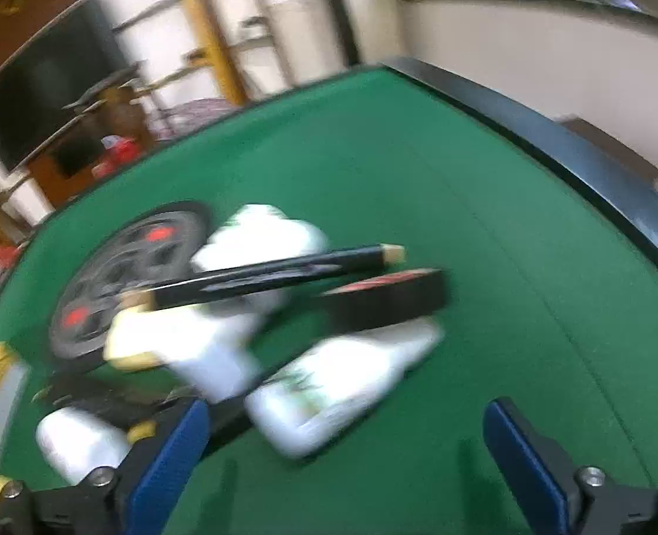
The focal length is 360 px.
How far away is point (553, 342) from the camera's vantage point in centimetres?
14.6

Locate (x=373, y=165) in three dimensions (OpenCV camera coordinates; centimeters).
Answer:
(3.9, -9.2, 31.6)

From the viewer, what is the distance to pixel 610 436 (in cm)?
10.4

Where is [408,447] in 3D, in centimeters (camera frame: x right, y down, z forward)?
(3.3, 7.4, 13.4)

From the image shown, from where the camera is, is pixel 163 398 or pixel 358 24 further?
pixel 358 24

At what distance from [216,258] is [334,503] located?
161 mm

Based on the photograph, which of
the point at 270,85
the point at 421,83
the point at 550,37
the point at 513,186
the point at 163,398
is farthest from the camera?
the point at 270,85

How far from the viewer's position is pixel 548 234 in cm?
19.7

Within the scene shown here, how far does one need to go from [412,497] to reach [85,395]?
19.5 centimetres

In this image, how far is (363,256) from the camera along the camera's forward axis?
0.643ft

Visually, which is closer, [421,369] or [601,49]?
[421,369]

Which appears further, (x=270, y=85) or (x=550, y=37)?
(x=270, y=85)

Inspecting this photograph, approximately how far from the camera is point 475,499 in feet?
0.36

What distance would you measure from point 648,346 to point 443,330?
111mm

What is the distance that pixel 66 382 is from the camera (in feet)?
0.64

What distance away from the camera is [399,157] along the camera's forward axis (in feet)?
1.03

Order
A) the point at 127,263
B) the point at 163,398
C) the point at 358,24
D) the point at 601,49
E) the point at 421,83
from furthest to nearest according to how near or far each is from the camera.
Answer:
1. the point at 358,24
2. the point at 601,49
3. the point at 421,83
4. the point at 127,263
5. the point at 163,398

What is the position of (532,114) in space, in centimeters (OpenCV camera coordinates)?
(20.4, -16.1, 30.5)

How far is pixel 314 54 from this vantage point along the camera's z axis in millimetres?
1948

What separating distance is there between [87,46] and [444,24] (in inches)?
75.59

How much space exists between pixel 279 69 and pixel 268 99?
1580mm

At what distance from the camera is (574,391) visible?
12.6 cm

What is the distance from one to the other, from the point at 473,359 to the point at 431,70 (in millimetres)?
495
